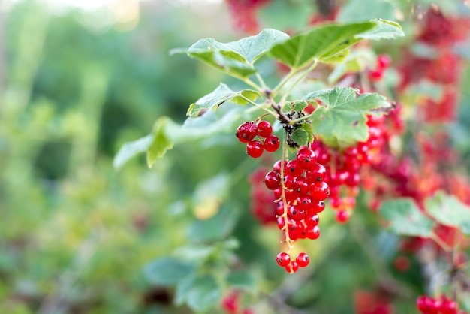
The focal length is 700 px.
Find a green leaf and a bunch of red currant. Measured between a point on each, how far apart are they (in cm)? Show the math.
Green leaf: at (330, 41), depth ≈ 32.9 cm
Bunch of red currant: at (262, 134), depth ≈ 37.8 cm
Offset in the image plane ≈ 5.2 cm
Depth offset = 37.8 - 32.9 = 4.9 cm
Total distance = √(offset in the image plane² + depth offset²) = √(5.2² + 4.9²) = 7.1 cm
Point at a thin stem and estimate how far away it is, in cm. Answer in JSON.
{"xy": [298, 81], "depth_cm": 38.4}
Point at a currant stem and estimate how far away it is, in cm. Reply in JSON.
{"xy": [284, 197], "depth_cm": 36.4}
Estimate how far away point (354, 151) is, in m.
0.431
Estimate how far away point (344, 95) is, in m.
0.371
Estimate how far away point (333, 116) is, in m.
0.372
